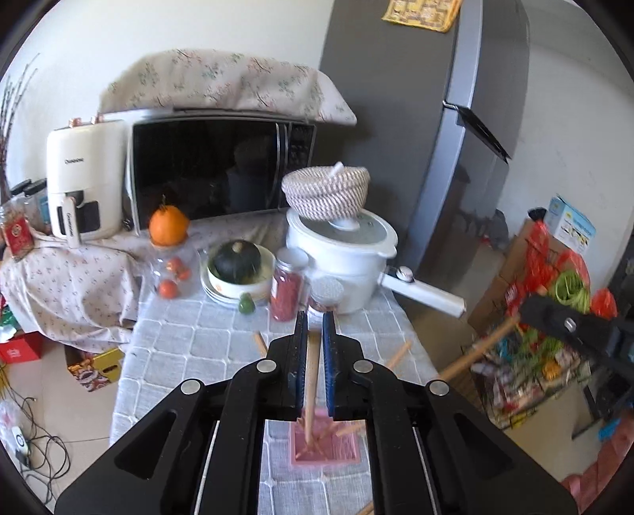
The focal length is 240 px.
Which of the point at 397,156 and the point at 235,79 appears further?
the point at 397,156

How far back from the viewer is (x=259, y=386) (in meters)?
0.07

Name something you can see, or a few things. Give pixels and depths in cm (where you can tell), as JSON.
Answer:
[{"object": "pink holder", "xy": [337, 451], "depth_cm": 22.0}, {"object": "chopstick", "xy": [310, 380]}, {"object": "white pot", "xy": [341, 246], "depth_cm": 43.0}, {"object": "grey checked tablecloth", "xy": [222, 329], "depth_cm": 44.3}, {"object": "microwave", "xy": [213, 170], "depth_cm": 49.7}, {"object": "squash", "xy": [237, 266], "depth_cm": 47.8}]

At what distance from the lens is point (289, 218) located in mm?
491

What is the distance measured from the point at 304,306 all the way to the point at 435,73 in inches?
26.08

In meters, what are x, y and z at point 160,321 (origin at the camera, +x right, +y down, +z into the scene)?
(-0.319, 0.128, 0.413)

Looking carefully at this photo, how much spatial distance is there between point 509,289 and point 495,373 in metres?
0.23

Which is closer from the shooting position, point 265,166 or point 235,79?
point 235,79

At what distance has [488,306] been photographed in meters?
0.93

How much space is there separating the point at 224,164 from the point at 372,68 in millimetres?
545

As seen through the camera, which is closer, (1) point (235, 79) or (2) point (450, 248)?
(1) point (235, 79)

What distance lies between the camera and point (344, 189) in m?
0.43

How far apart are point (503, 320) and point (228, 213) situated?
0.77 m

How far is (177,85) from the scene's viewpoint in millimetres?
319

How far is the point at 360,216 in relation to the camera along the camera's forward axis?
57.0 cm

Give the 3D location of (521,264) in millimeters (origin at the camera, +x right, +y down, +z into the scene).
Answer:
(533, 13, 471)

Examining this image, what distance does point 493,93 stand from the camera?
446 millimetres

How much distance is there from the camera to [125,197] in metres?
0.48
